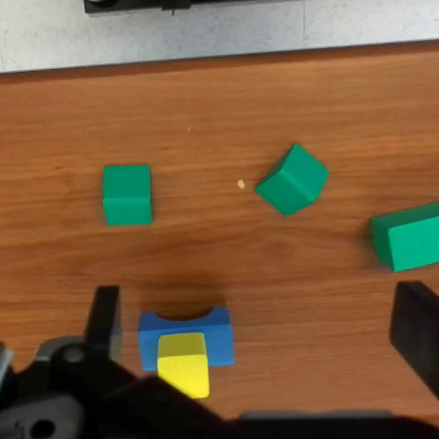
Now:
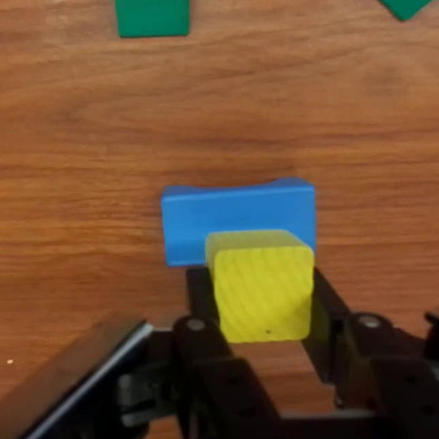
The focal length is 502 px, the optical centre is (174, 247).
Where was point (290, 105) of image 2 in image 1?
[217, 263]
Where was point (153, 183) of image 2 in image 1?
[131, 311]
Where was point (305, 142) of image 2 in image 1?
[228, 285]
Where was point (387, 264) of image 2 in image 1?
[285, 357]
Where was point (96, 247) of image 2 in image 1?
hidden
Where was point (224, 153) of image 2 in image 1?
[176, 292]
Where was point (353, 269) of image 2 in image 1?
[263, 360]
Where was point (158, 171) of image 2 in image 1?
[134, 304]
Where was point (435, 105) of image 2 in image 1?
[309, 263]
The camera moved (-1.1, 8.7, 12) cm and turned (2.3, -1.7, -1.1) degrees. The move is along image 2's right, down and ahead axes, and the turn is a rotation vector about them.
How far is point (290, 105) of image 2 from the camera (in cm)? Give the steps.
Same point in image 1: (217, 263)
Lens distortion: small
Without the rotation = (217, 263) rotated by (-2.3, 1.7, 1.1) degrees = (232, 284)
Parallax in y = 284 − 105 = 179 px
Pixels from centre = 284 − 247 = 37 px
Depth = (focal length × move down − pixels from centre × move ahead) ÷ parallax = (502 × 8.7 − 37 × 12) ÷ 179 = (4367.4 − 444) ÷ 179 = 3923.4 ÷ 179 = 21.9 cm
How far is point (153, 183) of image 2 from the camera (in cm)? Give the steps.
Same point in image 1: (131, 311)
Lens distortion: small
Without the rotation = (131, 311) rotated by (-2.3, 1.7, 1.1) degrees = (144, 331)
Parallax in y = 331 − 183 = 148 px
Pixels from centre = 331 − 247 = 84 px
Depth = (focal length × move down − pixels from centre × move ahead) ÷ parallax = (502 × 8.7 − 84 × 12) ÷ 148 = (4367.4 − 1008) ÷ 148 = 3359.4 ÷ 148 = 22.7 cm
